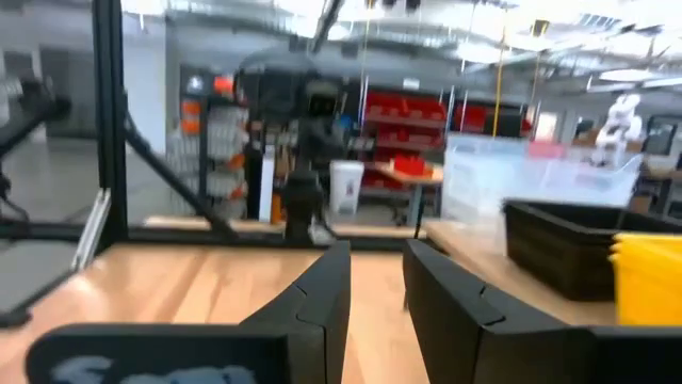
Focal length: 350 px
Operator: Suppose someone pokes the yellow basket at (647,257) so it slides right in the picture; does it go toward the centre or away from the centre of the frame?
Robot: Away from the centre.
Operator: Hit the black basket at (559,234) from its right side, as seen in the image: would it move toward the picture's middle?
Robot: Yes.
